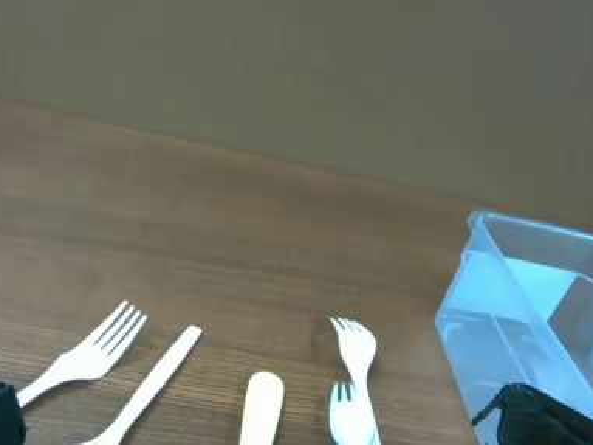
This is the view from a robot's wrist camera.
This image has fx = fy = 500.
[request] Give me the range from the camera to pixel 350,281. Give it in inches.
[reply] 17.4 in
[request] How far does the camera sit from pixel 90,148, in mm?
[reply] 517 mm
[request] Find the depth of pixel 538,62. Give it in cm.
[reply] 56.9 cm
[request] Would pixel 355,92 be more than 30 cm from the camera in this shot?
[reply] yep
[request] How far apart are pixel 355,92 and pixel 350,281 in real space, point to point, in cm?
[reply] 24.1 cm
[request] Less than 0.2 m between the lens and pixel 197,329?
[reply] nope
